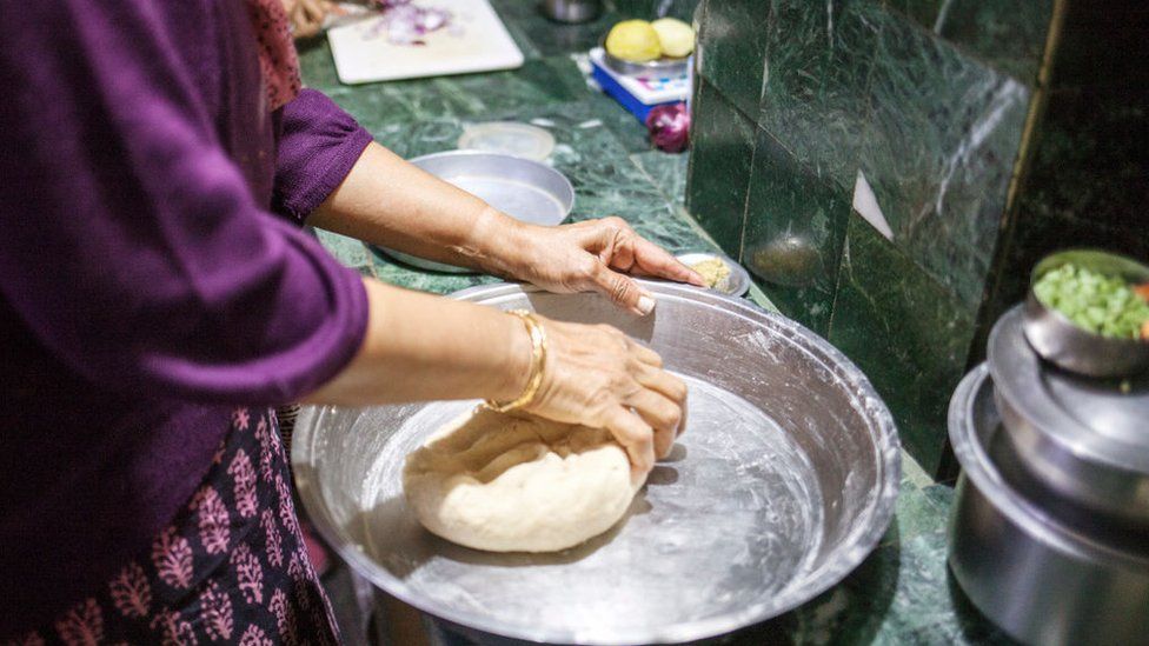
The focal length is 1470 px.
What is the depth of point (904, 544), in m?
1.087
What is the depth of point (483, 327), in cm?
95.8
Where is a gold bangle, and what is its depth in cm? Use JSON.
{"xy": [535, 365], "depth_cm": 99.7}
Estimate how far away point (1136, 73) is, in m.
0.960
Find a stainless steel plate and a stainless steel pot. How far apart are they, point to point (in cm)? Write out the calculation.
Stainless steel plate: pixel (498, 191), depth ≈ 151.1 cm
Stainless steel pot: pixel (692, 512), depth ≈ 108.4 cm
Difference in the image plane ≈ 32.0 cm
Depth difference = 151.1 - 108.4 = 42.7 cm
Straight-line distance = √(difference in the image plane² + depth difference²) = √(32.0² + 42.7²) = 53.4 cm
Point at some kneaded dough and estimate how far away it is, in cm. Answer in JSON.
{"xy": [518, 483], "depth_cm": 105.2}
